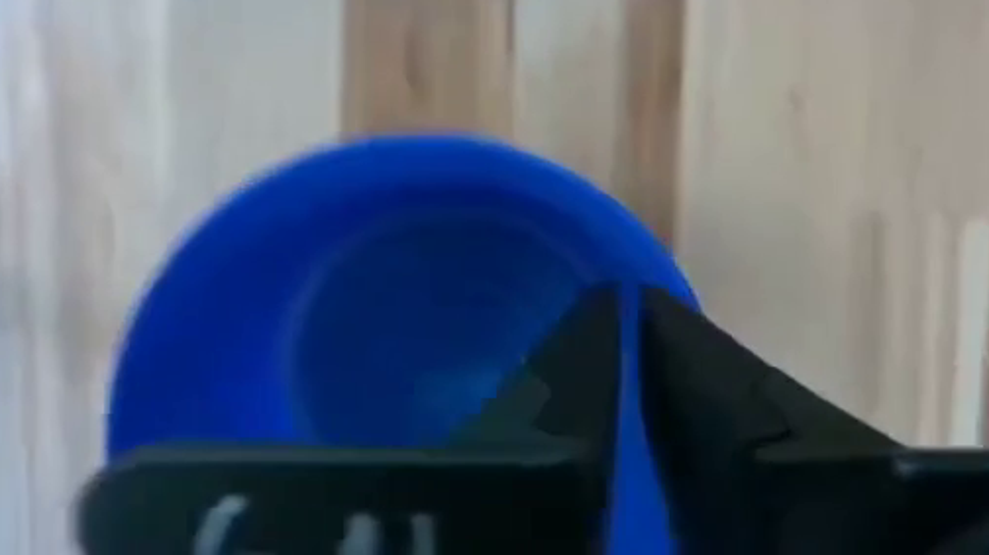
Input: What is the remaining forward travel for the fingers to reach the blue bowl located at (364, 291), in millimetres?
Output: 38 mm
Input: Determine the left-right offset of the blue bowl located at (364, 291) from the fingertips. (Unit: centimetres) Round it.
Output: left 6 cm
